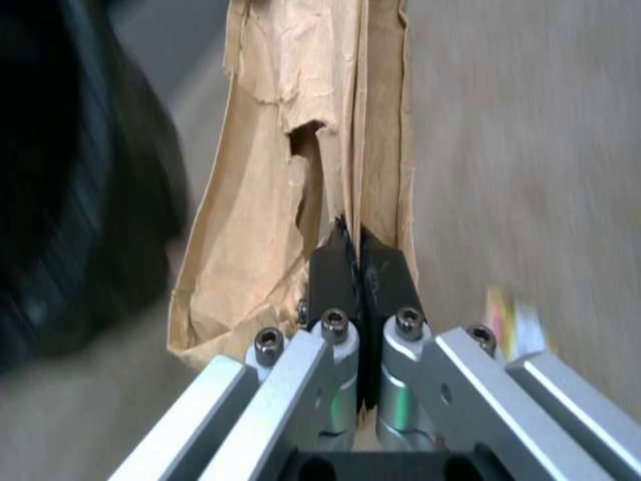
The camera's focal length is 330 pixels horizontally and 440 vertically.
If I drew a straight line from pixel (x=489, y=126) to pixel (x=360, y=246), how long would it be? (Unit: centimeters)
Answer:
50.5
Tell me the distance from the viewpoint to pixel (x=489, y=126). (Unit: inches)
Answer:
21.0
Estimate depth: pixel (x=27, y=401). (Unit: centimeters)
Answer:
52.6
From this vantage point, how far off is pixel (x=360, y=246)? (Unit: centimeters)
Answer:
12.5
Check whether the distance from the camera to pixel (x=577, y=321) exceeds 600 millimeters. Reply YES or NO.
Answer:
NO
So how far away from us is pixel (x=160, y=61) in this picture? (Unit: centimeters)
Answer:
82.8
